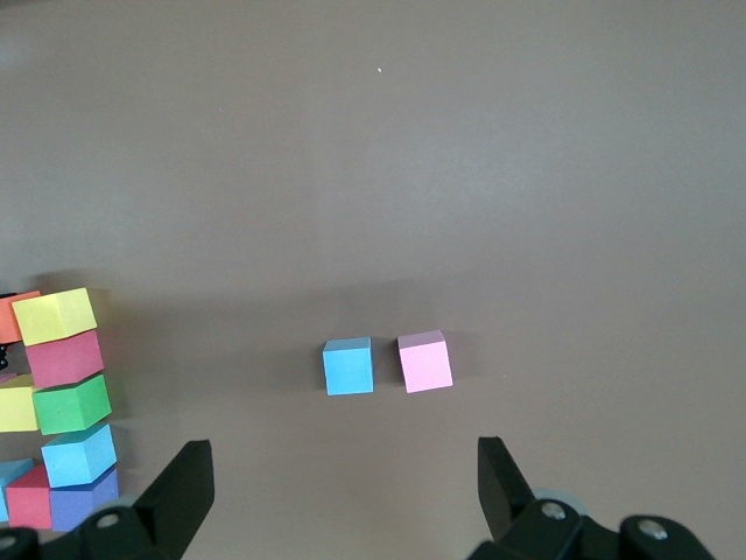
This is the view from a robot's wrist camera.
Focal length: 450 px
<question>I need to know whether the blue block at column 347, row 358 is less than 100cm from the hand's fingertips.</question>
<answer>Yes</answer>
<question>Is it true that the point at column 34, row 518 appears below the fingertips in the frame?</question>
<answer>Yes</answer>
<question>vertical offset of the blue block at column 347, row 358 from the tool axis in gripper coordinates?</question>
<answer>Down by 8.9cm</answer>
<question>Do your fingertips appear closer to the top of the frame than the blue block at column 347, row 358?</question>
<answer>No</answer>
